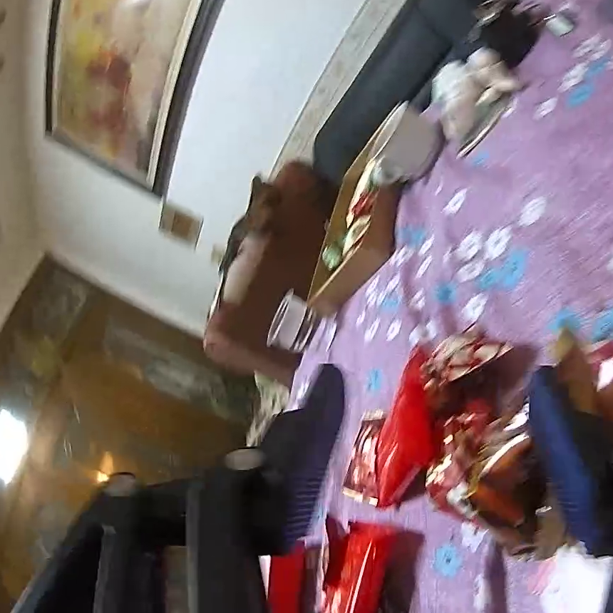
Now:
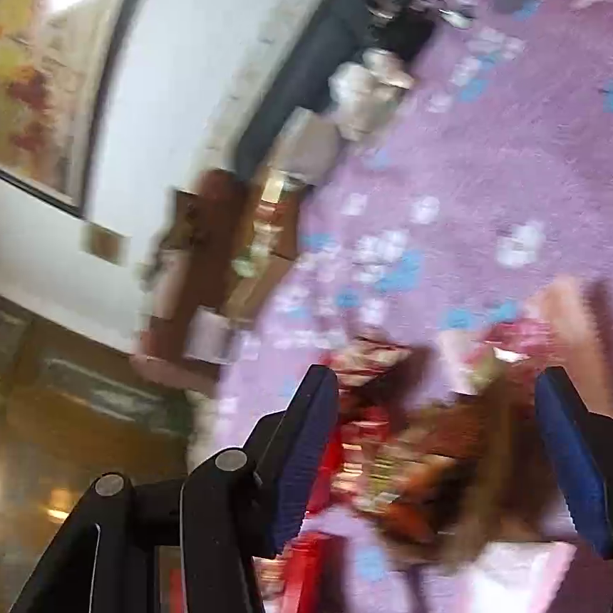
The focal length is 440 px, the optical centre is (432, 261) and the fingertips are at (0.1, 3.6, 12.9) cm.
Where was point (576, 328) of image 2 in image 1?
out of view
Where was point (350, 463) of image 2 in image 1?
[446, 456]
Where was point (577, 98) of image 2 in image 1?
out of view
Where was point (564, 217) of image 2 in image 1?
out of view
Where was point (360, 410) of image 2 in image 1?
[461, 404]
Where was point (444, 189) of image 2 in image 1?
[550, 191]
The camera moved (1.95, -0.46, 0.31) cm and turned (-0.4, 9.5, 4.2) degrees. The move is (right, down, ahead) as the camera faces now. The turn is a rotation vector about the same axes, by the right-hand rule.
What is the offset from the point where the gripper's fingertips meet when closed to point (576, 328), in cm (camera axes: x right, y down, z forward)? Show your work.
Same point in image 1: out of view, so can't triangulate
Estimated depth ≈ 15.0 cm
Right of the camera ≈ 5.2 cm
Down from the camera ≈ 2.4 cm
From the fingertips = (right, down, depth) - fingertips = (5.2, 2.4, 15.0) - (0.1, 3.6, 12.9) = (5.1, -1.2, 2.1) cm
Between the fingers? no
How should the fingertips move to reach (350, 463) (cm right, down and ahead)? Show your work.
Same point in image 1: (446, 456)
Lens distortion: too large to triangulate
Estimated depth ≈ 20.0 cm
Right of the camera ≈ -4.1 cm
Down from the camera ≈ 10.1 cm
From the fingertips = (right, down, depth) - fingertips = (-4.1, 10.1, 20.0) - (0.1, 3.6, 12.9) = (-4.2, 6.5, 7.1) cm
Between the fingers? no
